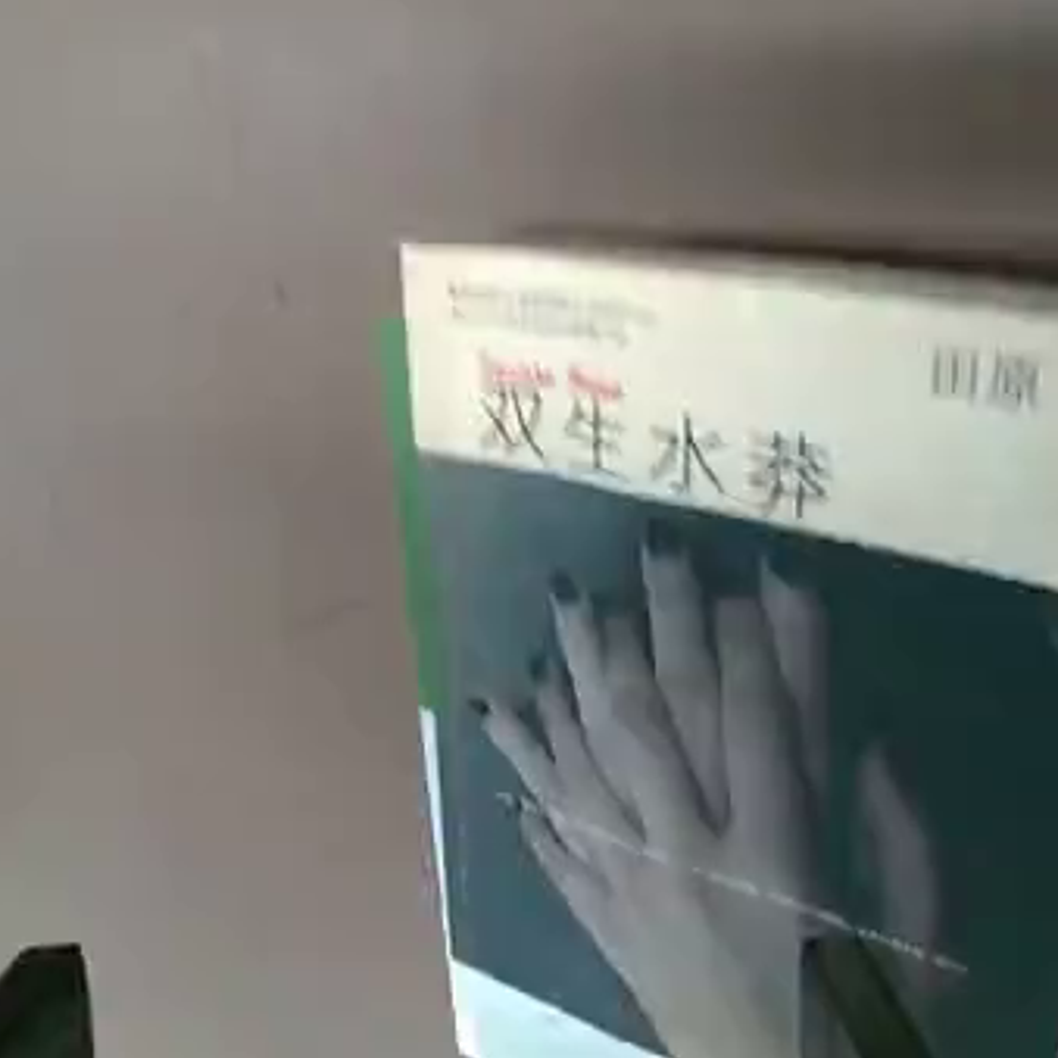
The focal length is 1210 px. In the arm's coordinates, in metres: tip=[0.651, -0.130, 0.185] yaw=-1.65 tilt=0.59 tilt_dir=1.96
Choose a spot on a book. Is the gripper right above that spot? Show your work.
Book: at (797, 703)
Where the gripper would land: (788, 597)
Offset right in the picture ≈ 0.003 m
Offset up in the picture ≈ -0.026 m
Picture right, in the arm's axes = (cos(yaw), sin(yaw)) = (cos(-1.65), sin(-1.65)) = (-0.079, -0.997)
Picture up, in the arm's axes = (-sin(yaw), cos(yaw)) = (0.997, -0.079)
Move = offset right * picture right + offset up * picture up = 0.003 * (-0.079, -0.997) + (-0.026) * (0.997, -0.079) = (-0.026, -0.001) m
Goal = tip + move = (0.651, -0.130) + (-0.026, -0.001) = (0.625, -0.131) m
Length of the move = sqrt((-0.026)^2 + (-0.001)^2) = 0.026 m
Lined up (within 0.02 m)? 0.026 >= 0.02, so no
